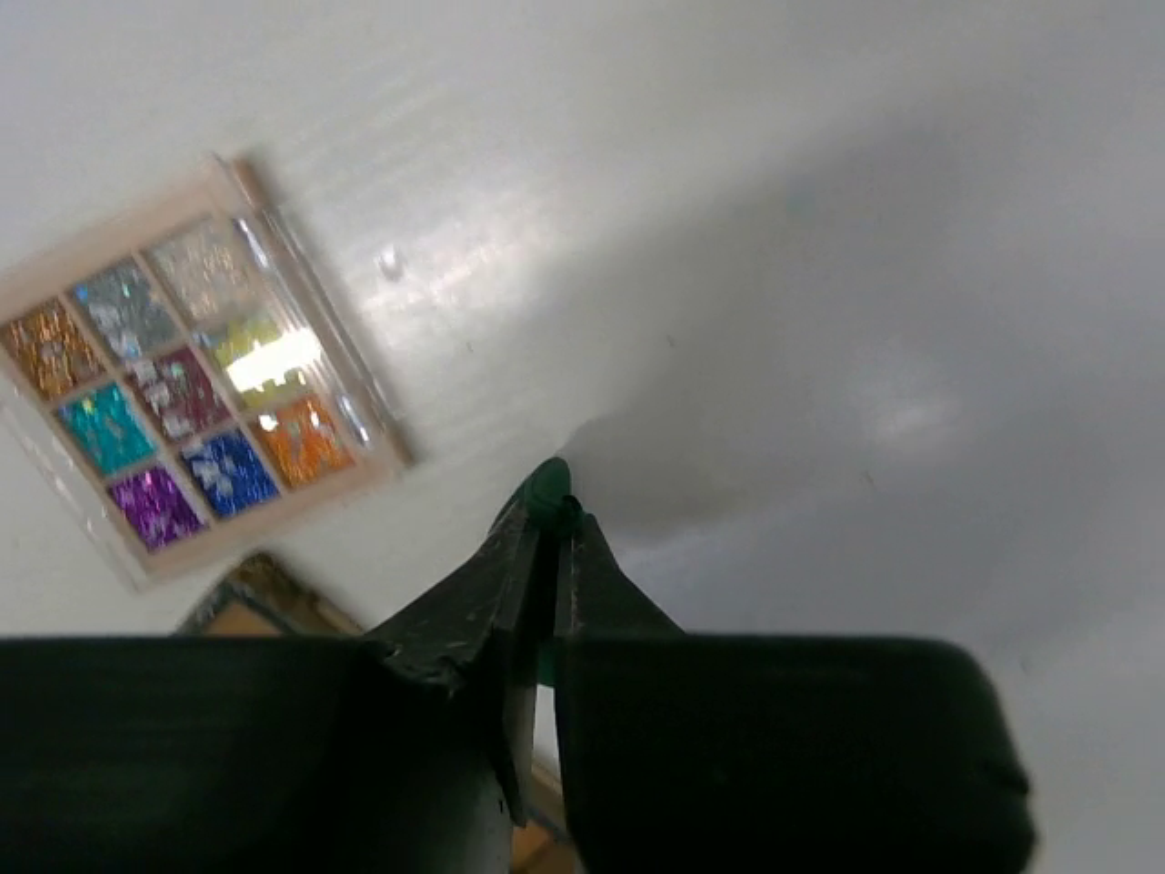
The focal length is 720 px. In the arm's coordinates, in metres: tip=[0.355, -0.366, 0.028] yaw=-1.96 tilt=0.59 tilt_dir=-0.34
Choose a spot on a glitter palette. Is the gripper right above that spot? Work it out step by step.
Glitter palette: at (164, 350)
Where the gripper would land: (555, 510)
Error right in the picture ~ -0.080 m
Error up in the picture ~ 0.034 m
Picture right, in the arm's axes = (cos(yaw), sin(yaw)) = (cos(-1.96), sin(-1.96)) = (-0.379, -0.925)
Picture up, in the arm's axes = (-sin(yaw), cos(yaw)) = (0.925, -0.379)
Move = error right * picture right + error up * picture up = -0.080 * (-0.379, -0.925) + 0.034 * (0.925, -0.379) = (0.062, 0.061) m
Goal = tip + move = (0.355, -0.366) + (0.062, 0.061) = (0.417, -0.305) m
Length of the move = sqrt(0.062**2 + 0.061**2) = 0.087 m
Lined up (within 0.02 m)? 0.087 >= 0.02, so no
